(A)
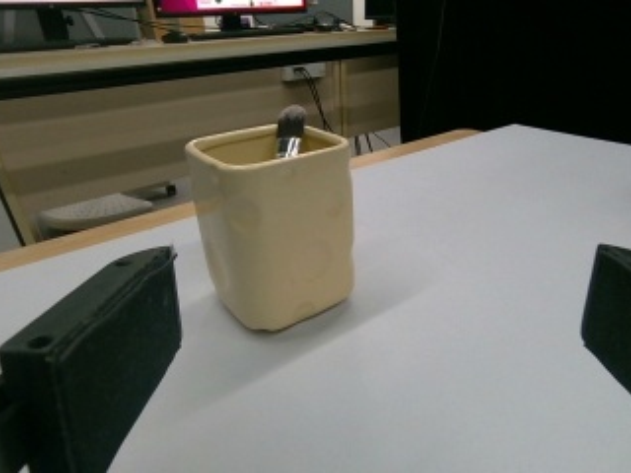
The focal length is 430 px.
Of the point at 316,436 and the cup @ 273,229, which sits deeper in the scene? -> The cup @ 273,229 is the farther one.
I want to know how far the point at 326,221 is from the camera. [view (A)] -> About 24.9 cm from the camera.
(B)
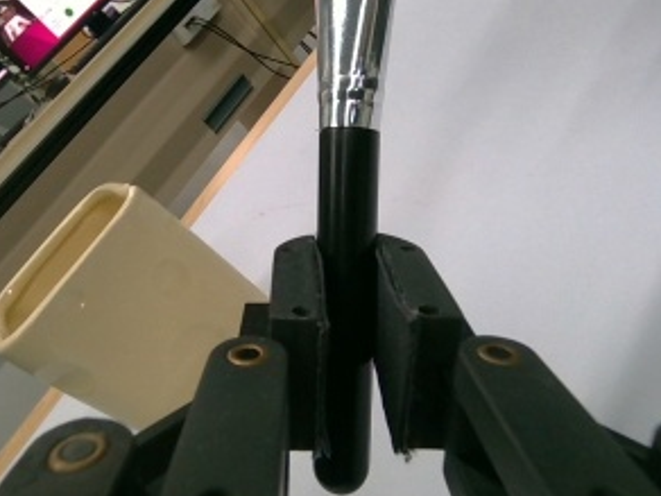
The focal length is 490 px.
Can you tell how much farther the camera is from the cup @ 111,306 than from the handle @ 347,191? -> Around 8.9 cm, I think.
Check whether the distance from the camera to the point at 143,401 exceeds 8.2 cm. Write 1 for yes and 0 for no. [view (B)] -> 1
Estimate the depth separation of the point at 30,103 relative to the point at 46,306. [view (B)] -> My estimate is 172.5 cm.
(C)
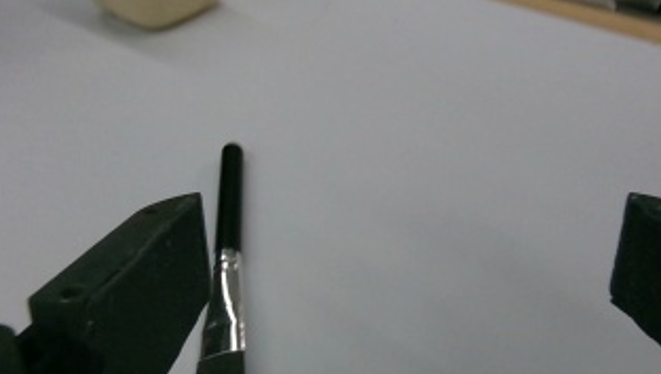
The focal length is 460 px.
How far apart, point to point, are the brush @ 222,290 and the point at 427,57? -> Close to 22.4 cm.
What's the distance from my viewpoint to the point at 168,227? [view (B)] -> It's roughly 19.5 cm from the lens.
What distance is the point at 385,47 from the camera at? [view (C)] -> Roughly 34.0 cm.
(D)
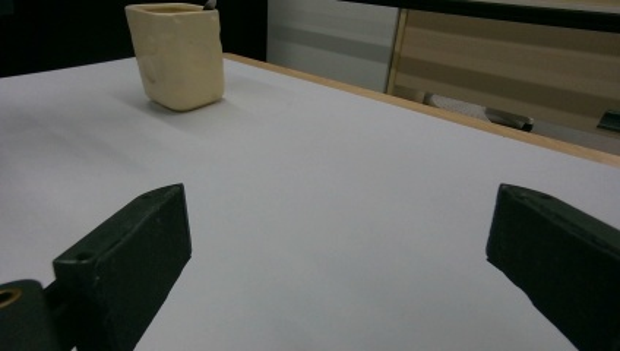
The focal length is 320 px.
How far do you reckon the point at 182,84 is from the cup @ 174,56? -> That's roughly 3.2 cm.
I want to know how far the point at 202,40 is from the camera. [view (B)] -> 149.2 cm from the camera.
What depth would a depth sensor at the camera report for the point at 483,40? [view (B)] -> About 32.6 cm from the camera.
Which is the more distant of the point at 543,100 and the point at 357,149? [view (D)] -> That's the point at 543,100.
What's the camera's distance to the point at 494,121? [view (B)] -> 26.5 cm or so.
